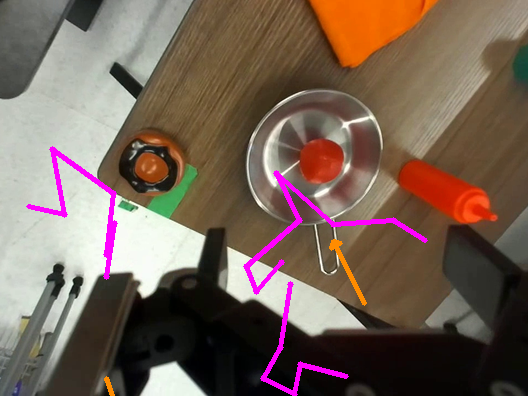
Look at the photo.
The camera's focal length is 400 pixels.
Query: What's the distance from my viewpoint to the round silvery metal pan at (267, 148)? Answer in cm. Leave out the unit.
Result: 39.2
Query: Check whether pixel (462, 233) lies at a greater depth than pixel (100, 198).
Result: no
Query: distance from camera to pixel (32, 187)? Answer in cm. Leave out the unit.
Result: 104.9
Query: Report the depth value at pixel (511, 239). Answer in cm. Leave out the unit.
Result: 133.0
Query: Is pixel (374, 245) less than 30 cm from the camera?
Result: no
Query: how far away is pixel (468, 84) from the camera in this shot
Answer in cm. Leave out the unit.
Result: 41.4
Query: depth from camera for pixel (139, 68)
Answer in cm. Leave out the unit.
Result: 98.4
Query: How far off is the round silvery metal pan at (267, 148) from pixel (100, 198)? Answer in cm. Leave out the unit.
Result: 83.2
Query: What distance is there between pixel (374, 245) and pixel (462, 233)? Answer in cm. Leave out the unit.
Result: 33.2
